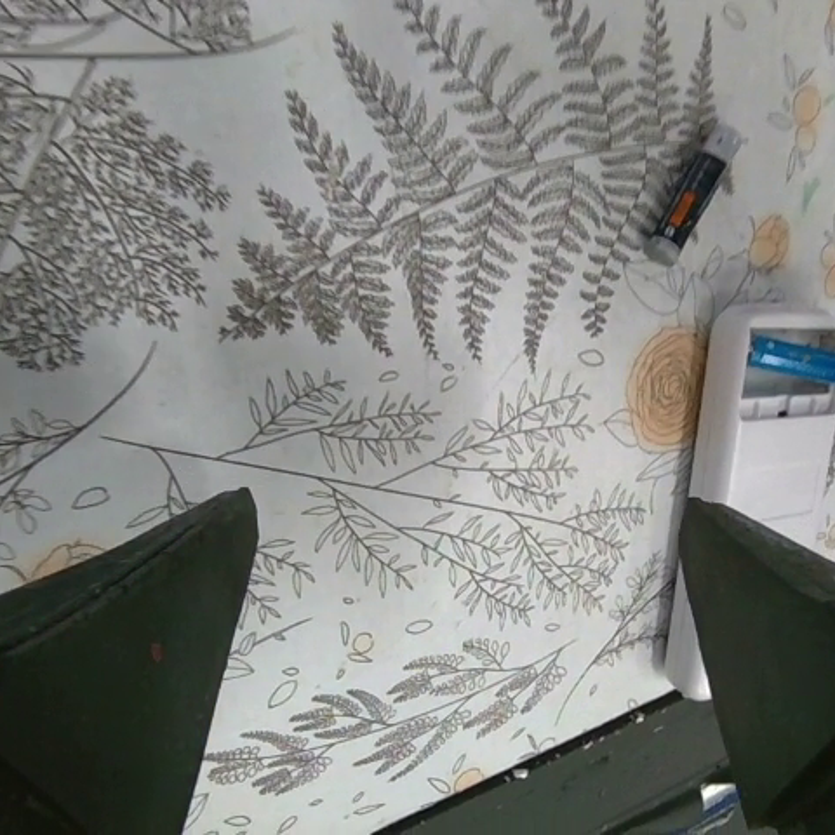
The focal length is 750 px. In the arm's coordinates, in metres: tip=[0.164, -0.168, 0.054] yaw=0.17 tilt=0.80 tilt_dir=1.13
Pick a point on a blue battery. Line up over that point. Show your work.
Blue battery: at (801, 360)
Spot straight below the gripper: (376, 460)
Gap right in the picture ≈ 0.135 m
Gap up in the picture ≈ 0.017 m
Picture right, in the arm's axes = (cos(yaw), sin(yaw)) = (cos(0.17), sin(0.17)) = (0.986, 0.169)
Picture up, in the arm's axes = (-sin(yaw), cos(yaw)) = (-0.169, 0.986)
Move = gap right × picture right + gap up × picture up = 0.135 × (0.986, 0.169) + 0.017 × (-0.169, 0.986) = (0.130, 0.040) m
Target = tip + move = (0.164, -0.168) + (0.130, 0.040) = (0.294, -0.128) m
Distance to move = √(0.130² + 0.040²) = 0.136 m
Lined up already (within 0.02 m)? 0.136 ≥ 0.02, so no
